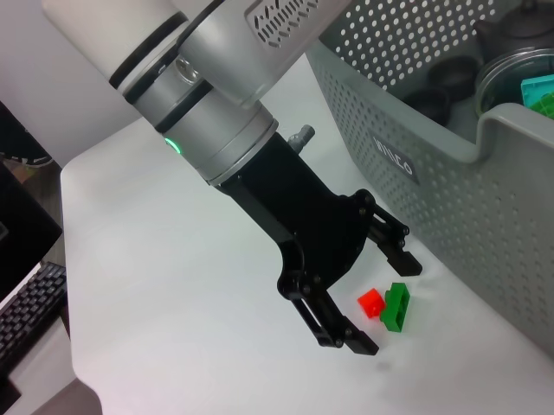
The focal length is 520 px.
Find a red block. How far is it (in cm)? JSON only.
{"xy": [370, 303], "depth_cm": 36.7}
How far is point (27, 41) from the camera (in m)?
0.692
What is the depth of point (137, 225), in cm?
57.7
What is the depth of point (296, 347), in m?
0.385
